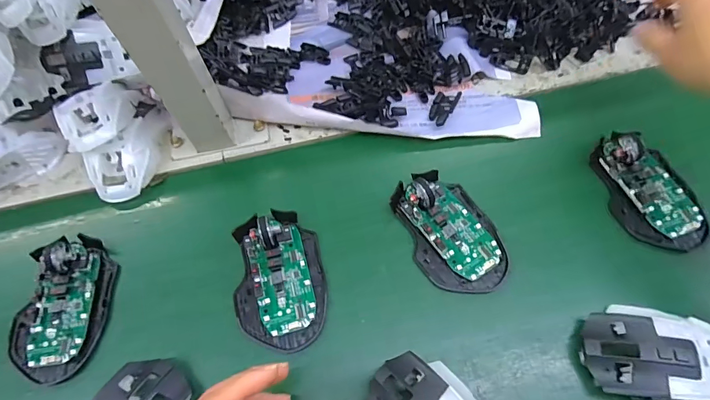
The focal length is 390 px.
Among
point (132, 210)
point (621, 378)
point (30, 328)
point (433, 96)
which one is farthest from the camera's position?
point (433, 96)

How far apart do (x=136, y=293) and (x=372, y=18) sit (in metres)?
0.387

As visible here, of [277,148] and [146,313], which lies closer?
[146,313]

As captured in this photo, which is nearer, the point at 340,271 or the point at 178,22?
the point at 178,22

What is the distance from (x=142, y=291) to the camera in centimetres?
33.5

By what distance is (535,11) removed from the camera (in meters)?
0.438

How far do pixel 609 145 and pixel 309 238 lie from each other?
28.9cm

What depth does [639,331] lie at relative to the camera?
273 mm

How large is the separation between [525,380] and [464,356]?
0.045 metres

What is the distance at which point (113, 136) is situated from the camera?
1.184 feet

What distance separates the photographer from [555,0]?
0.449 m

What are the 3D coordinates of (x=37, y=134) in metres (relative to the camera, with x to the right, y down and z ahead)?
(-0.304, -0.062, 0.375)

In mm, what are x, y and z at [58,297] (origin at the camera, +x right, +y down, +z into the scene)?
(-241, 79, 318)

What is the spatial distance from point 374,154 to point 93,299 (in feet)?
0.908

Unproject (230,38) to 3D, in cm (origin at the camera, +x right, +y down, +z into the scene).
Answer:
(-14.2, -18.4, 44.7)

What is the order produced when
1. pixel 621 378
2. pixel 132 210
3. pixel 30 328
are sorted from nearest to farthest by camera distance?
pixel 621 378 < pixel 30 328 < pixel 132 210

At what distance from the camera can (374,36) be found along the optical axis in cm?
44.8

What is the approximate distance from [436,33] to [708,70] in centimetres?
24.6

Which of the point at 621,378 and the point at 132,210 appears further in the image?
the point at 132,210

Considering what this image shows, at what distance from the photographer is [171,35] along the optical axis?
0.275m

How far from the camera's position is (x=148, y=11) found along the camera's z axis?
10.00 inches

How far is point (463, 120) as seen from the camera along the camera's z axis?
39.8 centimetres

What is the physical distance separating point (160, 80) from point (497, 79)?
32.7 centimetres
